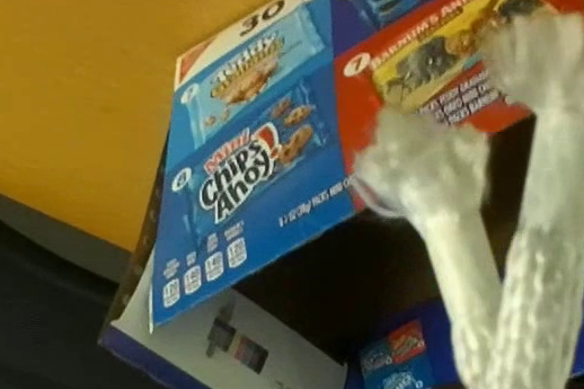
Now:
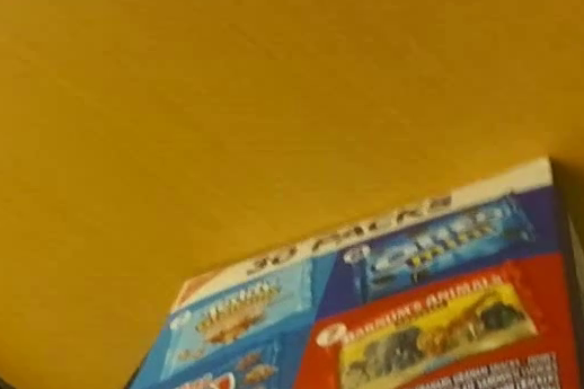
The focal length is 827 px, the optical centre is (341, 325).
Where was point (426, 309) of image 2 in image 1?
[443, 19]
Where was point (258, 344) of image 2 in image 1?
[285, 91]
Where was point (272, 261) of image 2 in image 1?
[262, 17]
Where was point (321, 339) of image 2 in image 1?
[348, 71]
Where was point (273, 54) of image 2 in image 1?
out of view
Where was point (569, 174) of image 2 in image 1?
out of view
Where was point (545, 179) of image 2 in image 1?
out of view
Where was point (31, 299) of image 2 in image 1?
[24, 110]
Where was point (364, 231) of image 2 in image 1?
out of view
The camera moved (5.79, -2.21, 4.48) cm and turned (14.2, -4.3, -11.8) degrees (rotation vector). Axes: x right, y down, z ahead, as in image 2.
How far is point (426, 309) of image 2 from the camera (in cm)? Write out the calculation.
Same point in image 1: (443, 19)
Lens distortion: small
Corrected for the turn = (443, 19) rotated by (-14.2, 4.3, 11.8) degrees = (537, 265)
Disparity in x = 537 - 426 = 111 px
Pixels from centre = 537 - 341 = 196 px
Depth = (focal length · move right - pixels from centre · move ahead) / disparity = (827 · 5.79 - 196 · 4.48) / 111 = (4788.33 - 878.08) / 111 = 3910.25 / 111 = 35.2 cm
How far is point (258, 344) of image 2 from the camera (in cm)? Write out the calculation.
Same point in image 1: (285, 91)
Lens distortion: small
Corrected for the turn = (285, 91) rotated by (-14.2, 4.3, 11.8) degrees = (374, 301)
Disparity in x = 374 - 258 = 116 px
Pixels from centre = 374 - 341 = 33 px
Depth = (focal length · move right - pixels from centre · move ahead) / disparity = (827 · 5.79 - 33 · 4.48) / 116 = (4788.33 - 147.84) / 116 = 4640.49 / 116 = 40.0 cm
